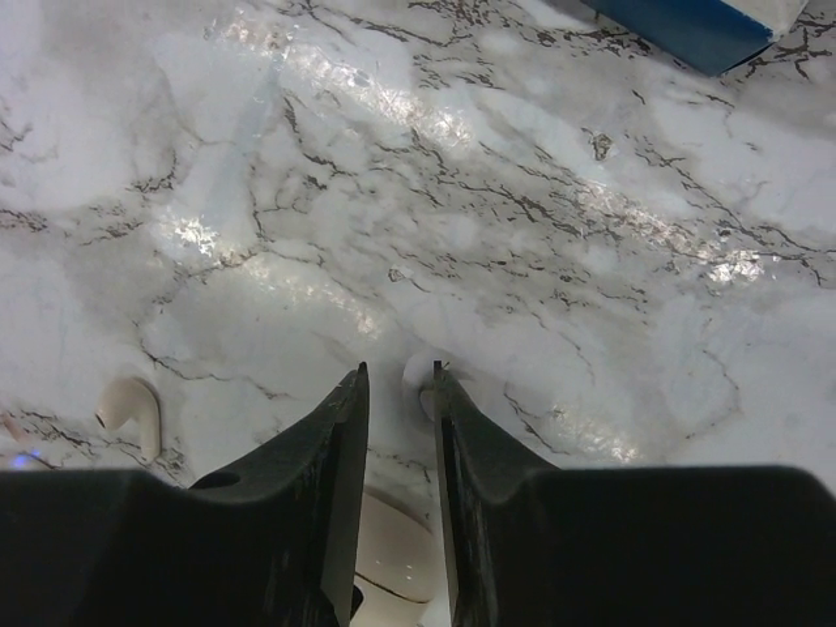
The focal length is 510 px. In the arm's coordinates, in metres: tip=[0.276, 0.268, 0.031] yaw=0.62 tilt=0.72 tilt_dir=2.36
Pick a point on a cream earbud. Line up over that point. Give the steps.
Cream earbud: pixel (128, 399)
Where the gripper would land: (410, 368)
Error right in the picture ≈ -0.096 m
Error up in the picture ≈ -0.011 m
Picture right, in the arm's axes = (cos(yaw), sin(yaw)) = (cos(0.62), sin(0.62)) = (0.814, 0.581)
Picture up, in the arm's axes = (-sin(yaw), cos(yaw)) = (-0.581, 0.814)
Move = error right × picture right + error up × picture up = -0.096 × (0.814, 0.581) + (-0.011) × (-0.581, 0.814) = (-0.072, -0.065) m
Target = tip + move = (0.276, 0.268) + (-0.072, -0.065) = (0.204, 0.203) m
Distance to move = √((-0.072)² + (-0.065)²) = 0.097 m
Lined up before moving (within 0.02 m)? 0.097 ≥ 0.02, so no
